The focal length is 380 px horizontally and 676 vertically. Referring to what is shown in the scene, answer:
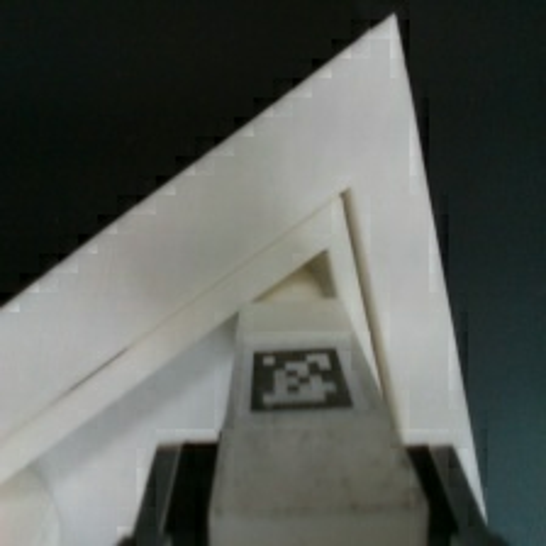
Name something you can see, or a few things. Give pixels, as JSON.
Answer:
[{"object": "leg", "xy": [303, 415]}]

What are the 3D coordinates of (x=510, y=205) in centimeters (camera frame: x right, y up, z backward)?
(8.5, 1.3, -14.1)

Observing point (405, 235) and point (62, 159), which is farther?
point (62, 159)

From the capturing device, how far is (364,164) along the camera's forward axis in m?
0.111

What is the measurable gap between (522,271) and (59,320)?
159 mm

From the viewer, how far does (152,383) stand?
0.146 metres

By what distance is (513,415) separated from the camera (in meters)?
0.152

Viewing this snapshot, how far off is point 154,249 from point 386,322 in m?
0.070

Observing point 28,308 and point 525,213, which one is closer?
point 28,308

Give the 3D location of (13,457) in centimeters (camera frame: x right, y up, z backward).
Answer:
(-8.3, -3.3, -12.1)

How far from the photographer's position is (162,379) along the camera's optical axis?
5.73 inches

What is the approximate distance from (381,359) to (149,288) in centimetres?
7.1

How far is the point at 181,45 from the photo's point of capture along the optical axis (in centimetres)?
13.2

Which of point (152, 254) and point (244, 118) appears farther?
point (244, 118)

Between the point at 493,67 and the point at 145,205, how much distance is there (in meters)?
0.120

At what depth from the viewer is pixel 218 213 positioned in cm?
11.2

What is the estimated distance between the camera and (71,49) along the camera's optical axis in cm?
13.1

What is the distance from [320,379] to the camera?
0.256 ft
